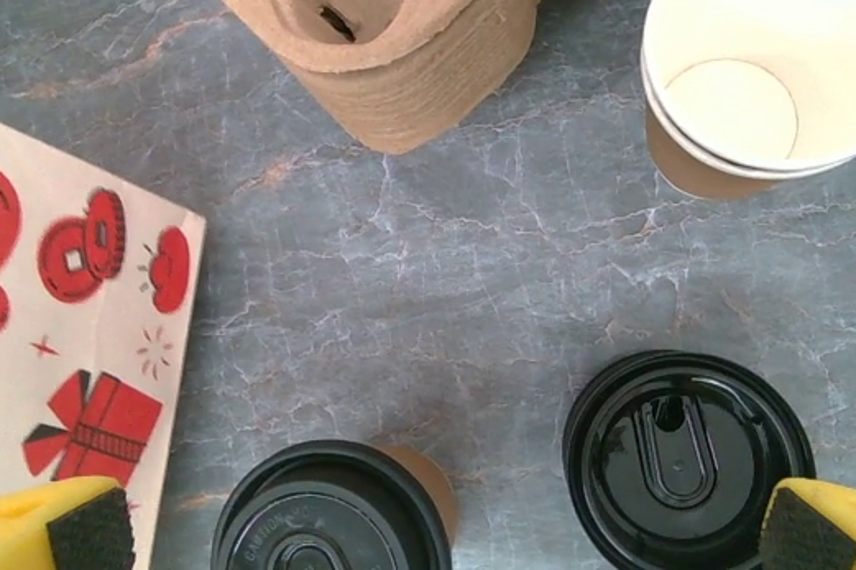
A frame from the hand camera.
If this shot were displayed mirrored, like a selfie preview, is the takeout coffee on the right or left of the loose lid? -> right
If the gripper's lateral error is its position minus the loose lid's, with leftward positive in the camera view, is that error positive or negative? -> positive
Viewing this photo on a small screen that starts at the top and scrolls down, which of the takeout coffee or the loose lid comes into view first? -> the loose lid
